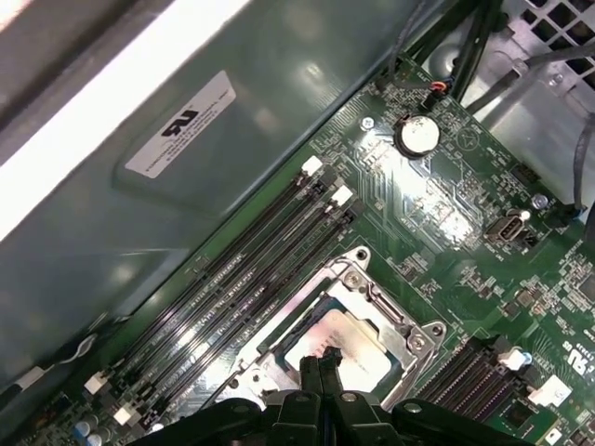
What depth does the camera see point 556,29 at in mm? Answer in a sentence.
Point 556,29 is at a depth of 197 mm.
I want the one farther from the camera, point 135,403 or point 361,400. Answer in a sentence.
Of point 135,403 and point 361,400, the one with the larger depth is point 135,403.
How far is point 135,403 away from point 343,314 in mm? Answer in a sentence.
As the crow flies, point 135,403 to point 343,314 is 112 mm.
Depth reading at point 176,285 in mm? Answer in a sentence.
The distance from the camera to point 176,285 comes out to 195 mm.
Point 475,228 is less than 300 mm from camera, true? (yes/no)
Yes
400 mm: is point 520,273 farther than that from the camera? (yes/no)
No
